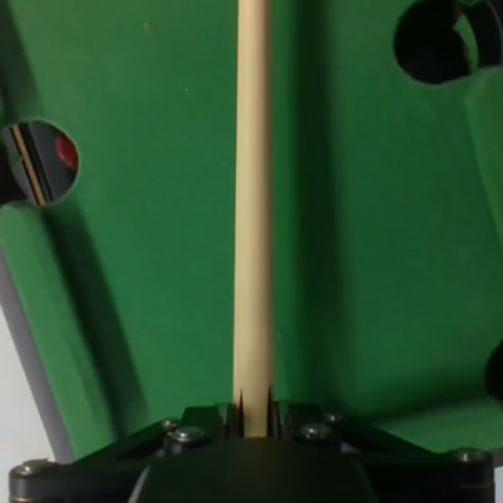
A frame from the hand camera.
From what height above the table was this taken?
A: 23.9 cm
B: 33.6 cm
B
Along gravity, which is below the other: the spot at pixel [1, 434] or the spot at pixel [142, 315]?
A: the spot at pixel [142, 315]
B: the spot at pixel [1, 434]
B
